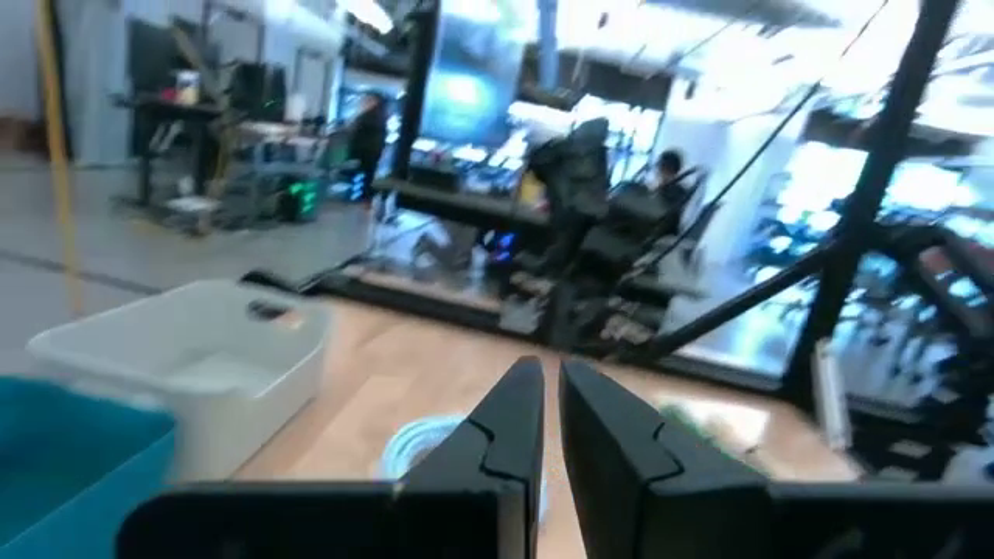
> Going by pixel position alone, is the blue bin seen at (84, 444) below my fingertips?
yes
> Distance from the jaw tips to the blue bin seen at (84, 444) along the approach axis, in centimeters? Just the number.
15.7
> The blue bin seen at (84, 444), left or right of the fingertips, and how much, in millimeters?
left 267
